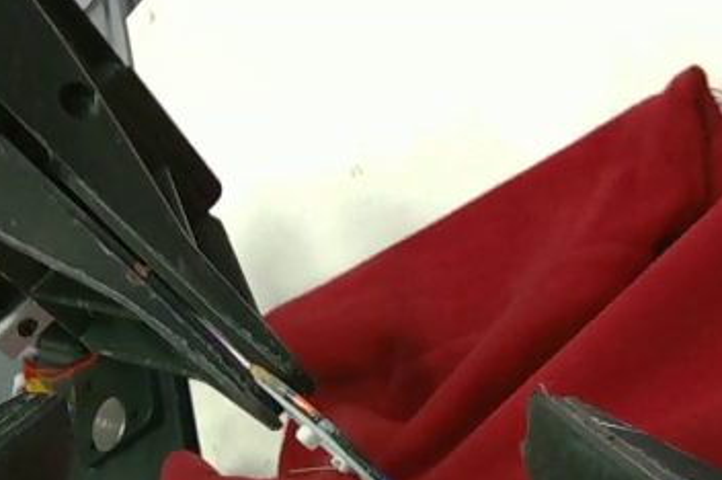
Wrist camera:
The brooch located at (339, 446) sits 2 cm from the gripper's fingertips.
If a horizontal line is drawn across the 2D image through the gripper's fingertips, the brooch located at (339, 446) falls below it.
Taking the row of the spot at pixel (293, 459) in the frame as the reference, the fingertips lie above it.
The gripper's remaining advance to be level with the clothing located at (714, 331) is 6 cm.
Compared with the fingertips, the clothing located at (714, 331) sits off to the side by 13 cm right.
